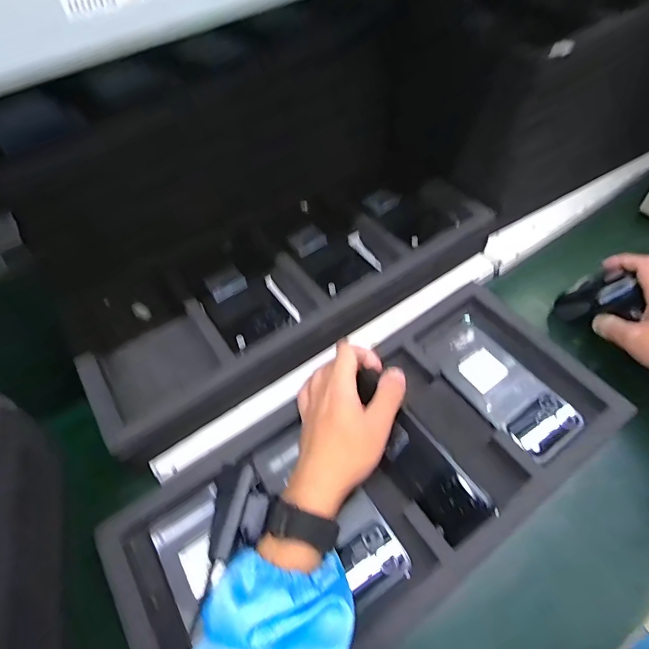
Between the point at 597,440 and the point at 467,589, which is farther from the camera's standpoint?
the point at 597,440

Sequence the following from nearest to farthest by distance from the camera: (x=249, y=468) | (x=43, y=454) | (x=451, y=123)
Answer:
(x=249, y=468), (x=43, y=454), (x=451, y=123)

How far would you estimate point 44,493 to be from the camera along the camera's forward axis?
354mm

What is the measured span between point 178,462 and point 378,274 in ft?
0.954

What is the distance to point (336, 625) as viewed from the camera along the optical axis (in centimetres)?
27.3

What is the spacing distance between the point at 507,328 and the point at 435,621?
302mm

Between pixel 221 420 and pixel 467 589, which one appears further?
pixel 221 420

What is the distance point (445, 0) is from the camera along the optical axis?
46.1 centimetres

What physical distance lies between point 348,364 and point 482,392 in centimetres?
16.4

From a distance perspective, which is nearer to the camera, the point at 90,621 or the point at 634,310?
the point at 90,621

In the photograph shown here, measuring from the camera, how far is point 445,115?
1.691 feet

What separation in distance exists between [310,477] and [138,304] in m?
0.286

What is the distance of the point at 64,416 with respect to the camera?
22.40 inches

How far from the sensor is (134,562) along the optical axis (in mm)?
362

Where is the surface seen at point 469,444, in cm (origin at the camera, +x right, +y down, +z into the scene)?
(14.7, 12.2, 42.3)

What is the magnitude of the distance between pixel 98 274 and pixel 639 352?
57.2 centimetres

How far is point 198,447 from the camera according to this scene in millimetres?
418

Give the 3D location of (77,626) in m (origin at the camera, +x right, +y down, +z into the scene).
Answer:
(-0.215, 0.262, 0.362)

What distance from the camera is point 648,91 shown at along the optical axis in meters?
0.513

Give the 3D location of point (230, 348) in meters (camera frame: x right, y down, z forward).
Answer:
(-0.093, 0.024, 0.415)

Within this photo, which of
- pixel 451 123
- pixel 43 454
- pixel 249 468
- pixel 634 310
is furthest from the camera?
pixel 451 123

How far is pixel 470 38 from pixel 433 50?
4.2 cm

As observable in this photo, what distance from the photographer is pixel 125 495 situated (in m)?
0.452
